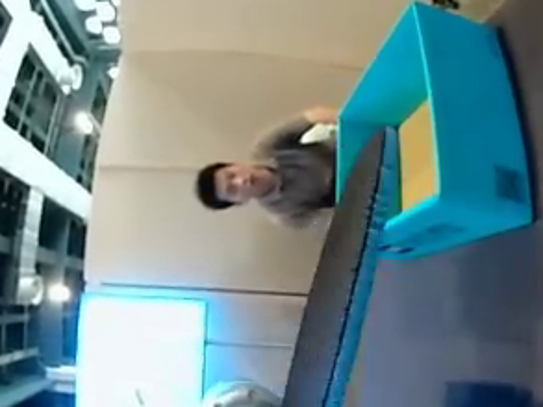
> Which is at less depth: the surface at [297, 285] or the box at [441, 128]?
box at [441, 128]
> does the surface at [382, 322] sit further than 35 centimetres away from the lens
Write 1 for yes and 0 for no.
1
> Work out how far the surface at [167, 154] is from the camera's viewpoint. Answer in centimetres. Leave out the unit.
209.5
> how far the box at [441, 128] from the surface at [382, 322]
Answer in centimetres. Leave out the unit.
52.5
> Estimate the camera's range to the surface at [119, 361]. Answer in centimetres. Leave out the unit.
164.8
